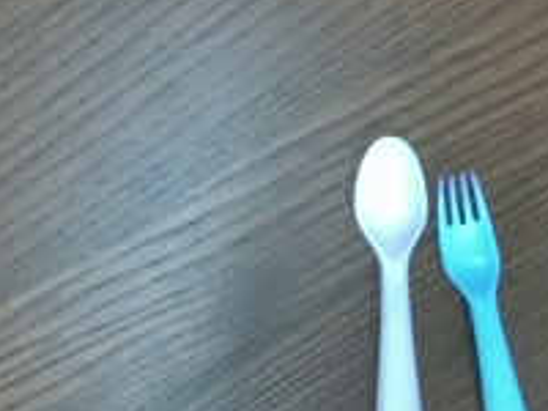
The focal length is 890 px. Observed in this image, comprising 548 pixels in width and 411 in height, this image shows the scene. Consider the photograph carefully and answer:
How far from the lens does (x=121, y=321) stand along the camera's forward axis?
0.426m

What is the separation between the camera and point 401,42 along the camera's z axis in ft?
1.401

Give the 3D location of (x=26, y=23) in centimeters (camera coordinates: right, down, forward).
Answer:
(-12.4, -9.1, 42.8)

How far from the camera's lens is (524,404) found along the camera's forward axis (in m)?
0.425

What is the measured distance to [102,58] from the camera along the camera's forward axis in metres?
0.427

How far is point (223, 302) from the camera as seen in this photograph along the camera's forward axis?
0.426m

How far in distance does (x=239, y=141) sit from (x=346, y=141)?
51mm

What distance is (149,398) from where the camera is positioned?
0.426 metres

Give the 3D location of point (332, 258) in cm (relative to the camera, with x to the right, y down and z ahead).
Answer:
(2.6, 2.4, 42.6)

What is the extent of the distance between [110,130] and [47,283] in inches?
3.14

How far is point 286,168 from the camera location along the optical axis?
42.7cm

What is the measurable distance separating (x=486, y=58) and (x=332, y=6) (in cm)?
7.6

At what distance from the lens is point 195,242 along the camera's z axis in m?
0.427

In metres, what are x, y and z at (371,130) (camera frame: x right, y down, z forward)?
(0.045, -0.036, 0.427)

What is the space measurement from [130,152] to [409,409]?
0.569 feet

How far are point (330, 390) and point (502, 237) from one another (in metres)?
0.106

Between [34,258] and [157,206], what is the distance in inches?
2.56

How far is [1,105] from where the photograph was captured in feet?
1.402
